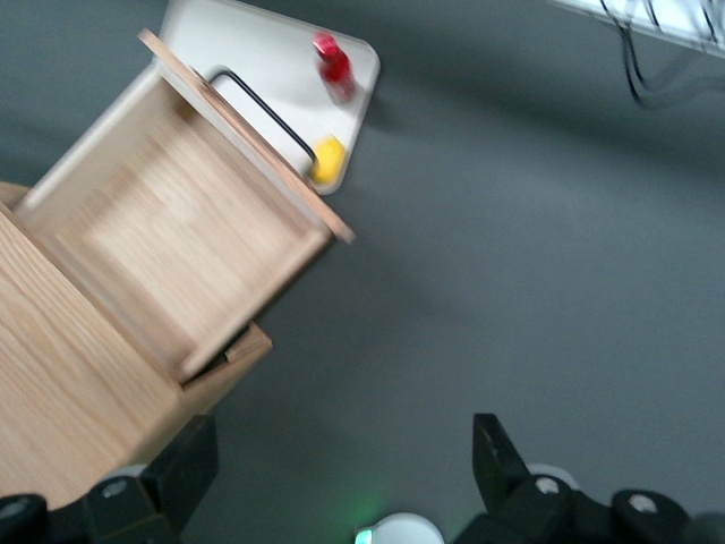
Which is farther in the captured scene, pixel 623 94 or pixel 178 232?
pixel 623 94

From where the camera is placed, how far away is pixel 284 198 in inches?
20.88

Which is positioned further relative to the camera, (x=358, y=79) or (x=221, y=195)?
(x=358, y=79)

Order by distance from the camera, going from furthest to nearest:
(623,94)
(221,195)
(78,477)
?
(623,94), (221,195), (78,477)

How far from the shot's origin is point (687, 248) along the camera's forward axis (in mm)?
737

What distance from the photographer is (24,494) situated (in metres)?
0.10

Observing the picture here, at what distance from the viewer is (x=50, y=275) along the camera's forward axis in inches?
16.59

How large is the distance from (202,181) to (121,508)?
1.626 feet

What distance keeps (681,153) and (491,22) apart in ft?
1.28

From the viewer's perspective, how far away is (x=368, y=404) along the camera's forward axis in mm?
783

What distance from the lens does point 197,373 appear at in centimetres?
53.7

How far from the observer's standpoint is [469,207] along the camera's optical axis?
75.3 centimetres

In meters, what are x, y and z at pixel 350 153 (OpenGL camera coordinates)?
(-0.029, 0.207, -0.757)

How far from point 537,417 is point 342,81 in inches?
25.54

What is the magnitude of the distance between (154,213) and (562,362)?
0.68 metres

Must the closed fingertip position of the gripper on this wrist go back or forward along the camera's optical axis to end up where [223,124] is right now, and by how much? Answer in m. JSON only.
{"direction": "forward", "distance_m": 0.305}

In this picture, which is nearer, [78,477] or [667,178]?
[78,477]

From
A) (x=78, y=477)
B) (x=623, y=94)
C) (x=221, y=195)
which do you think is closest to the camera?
(x=78, y=477)

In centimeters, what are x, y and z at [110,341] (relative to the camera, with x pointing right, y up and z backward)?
(-24.8, -6.7, -41.8)

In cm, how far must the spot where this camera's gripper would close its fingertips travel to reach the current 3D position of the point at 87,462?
39.4

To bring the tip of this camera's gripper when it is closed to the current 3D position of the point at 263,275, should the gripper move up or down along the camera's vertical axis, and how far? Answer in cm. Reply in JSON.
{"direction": "up", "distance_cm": 4.9}

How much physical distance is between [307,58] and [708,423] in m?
0.94

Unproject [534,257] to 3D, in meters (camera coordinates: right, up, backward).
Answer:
(0.287, 0.026, -0.752)

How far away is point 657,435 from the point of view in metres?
0.76

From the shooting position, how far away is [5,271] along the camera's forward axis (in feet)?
1.38

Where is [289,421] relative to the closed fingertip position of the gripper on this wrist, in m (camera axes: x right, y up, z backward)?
(-0.133, -0.217, -0.638)

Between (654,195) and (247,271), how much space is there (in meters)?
0.68
